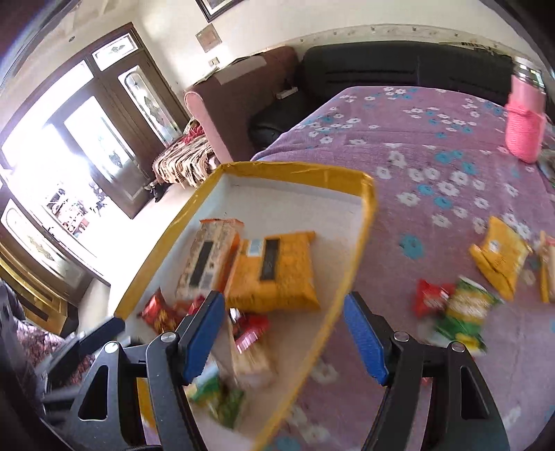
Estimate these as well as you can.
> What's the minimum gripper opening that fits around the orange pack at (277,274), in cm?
About 7 centimeters.
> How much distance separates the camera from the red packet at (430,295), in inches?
About 6 inches.
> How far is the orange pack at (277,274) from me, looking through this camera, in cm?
About 17 centimeters.
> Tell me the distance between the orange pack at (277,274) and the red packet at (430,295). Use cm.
About 13 centimeters.
